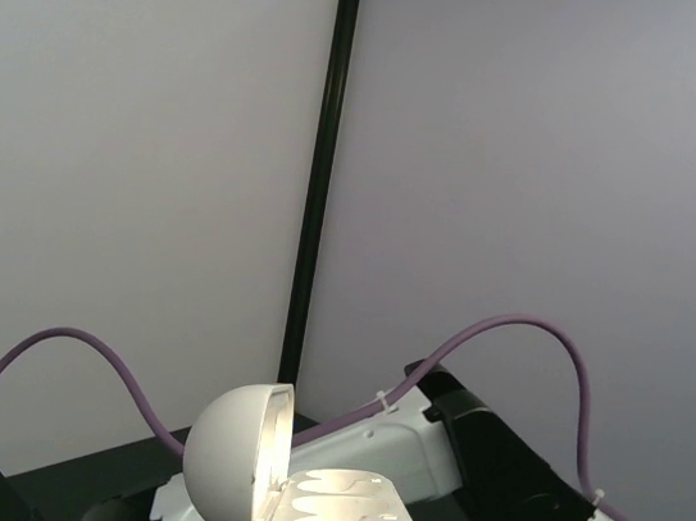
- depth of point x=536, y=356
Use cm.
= 83.4
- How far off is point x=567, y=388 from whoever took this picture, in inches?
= 31.8
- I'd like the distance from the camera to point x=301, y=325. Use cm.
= 109.8
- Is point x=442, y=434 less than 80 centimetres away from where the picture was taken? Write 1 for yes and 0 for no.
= 1
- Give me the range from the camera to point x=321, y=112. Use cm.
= 104.6
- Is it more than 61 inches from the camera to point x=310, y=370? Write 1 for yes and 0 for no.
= 0
